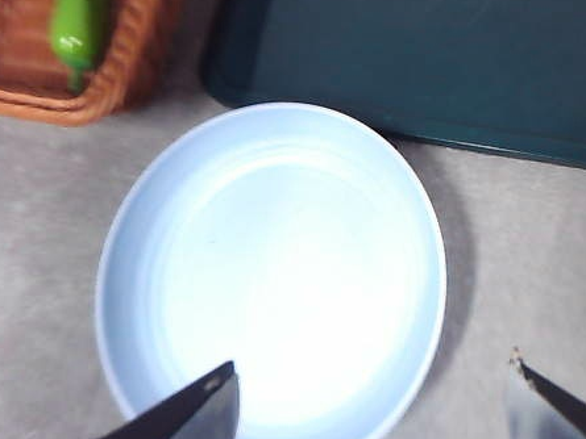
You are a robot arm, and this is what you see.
Q: If you cut the picture in two and binned the half with the green pepper at [79, 17], which half, left or right, did you bin?
A: Left
Q: Which side of the frame, right or left, is free of the basket at [0, 67]?
A: Right
